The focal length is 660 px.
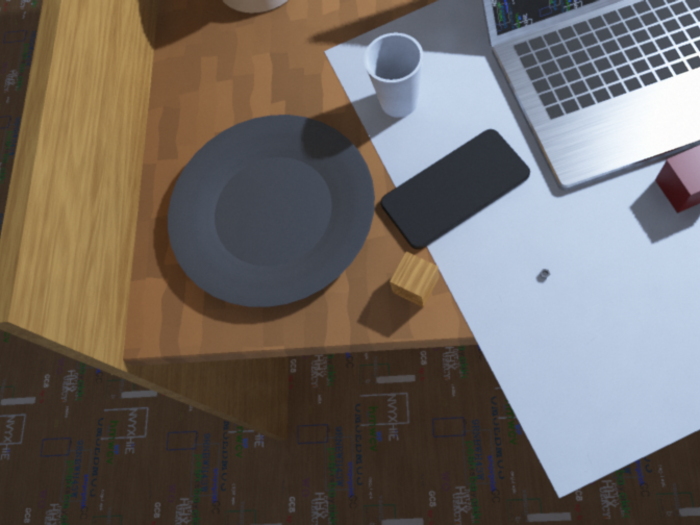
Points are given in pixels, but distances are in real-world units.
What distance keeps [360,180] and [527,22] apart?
0.920 feet

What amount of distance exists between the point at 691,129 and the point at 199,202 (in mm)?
561

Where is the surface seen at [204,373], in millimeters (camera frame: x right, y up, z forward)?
(-212, -162, 979)

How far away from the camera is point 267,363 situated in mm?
1319

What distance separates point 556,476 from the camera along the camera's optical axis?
0.627 m

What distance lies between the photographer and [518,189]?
2.418 feet

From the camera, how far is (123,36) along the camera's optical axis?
0.799 meters

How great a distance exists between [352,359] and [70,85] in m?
0.933

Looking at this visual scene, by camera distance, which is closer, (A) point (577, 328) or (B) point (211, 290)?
(A) point (577, 328)

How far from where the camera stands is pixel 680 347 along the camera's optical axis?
65.0cm

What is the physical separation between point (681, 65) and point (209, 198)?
22.30 inches

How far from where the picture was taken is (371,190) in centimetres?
74.6

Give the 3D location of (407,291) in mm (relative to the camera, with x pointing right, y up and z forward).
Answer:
(59, -29, 679)

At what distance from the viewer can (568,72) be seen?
30.11 inches

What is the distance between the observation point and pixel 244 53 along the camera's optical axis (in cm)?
86.1

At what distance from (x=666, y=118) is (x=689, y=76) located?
62mm

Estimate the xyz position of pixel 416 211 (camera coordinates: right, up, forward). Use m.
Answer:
(0.074, 0.056, 0.737)

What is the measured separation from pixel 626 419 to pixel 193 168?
1.801ft

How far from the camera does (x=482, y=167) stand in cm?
74.4
